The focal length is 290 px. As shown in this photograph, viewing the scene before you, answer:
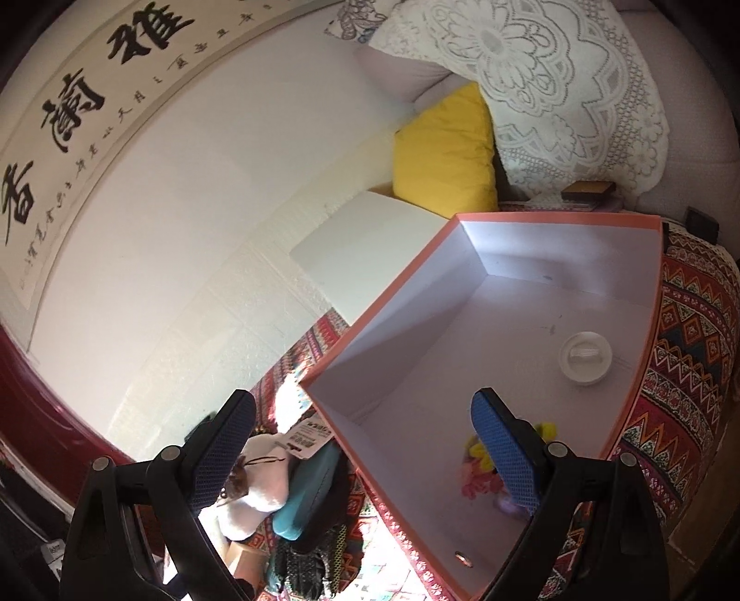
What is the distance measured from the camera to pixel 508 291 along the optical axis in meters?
0.403

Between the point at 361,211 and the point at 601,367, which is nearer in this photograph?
the point at 601,367

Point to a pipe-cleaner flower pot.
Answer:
(481, 467)

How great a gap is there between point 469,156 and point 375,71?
0.424 metres

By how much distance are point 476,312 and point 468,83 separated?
1.724 ft

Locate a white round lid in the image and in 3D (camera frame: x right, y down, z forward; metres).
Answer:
(585, 358), at (0.242, 0.049, 0.240)

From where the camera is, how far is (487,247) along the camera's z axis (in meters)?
0.407

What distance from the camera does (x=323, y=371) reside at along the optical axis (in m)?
0.359

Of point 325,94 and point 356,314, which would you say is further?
point 325,94

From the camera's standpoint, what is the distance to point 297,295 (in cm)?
84.7

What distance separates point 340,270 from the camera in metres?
0.638

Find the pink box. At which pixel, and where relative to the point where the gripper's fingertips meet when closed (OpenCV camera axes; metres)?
(370,319), offset (0.007, -0.030, 0.243)

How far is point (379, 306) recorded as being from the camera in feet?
1.238

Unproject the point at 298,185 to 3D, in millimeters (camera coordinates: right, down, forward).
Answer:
(-192, -373, 749)

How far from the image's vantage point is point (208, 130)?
60.5 cm

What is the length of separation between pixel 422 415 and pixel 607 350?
24.7 cm

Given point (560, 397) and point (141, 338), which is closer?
point (560, 397)

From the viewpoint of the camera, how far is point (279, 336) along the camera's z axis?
2.831 feet

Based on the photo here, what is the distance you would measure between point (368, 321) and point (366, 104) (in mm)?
757

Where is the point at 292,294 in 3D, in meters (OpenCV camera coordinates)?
(-0.218, -0.060, 0.840)
